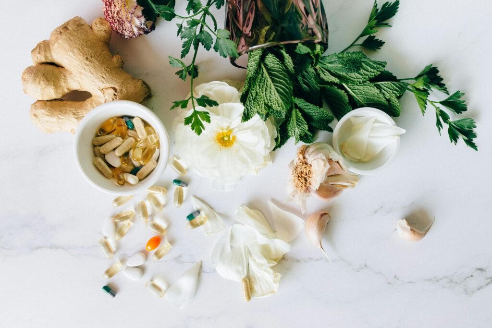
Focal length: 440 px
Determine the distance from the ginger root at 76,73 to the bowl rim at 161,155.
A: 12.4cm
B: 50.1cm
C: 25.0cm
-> A
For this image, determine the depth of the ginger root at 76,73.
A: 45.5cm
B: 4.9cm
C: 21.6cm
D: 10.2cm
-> A
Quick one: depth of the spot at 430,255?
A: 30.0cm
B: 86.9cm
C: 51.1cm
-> C
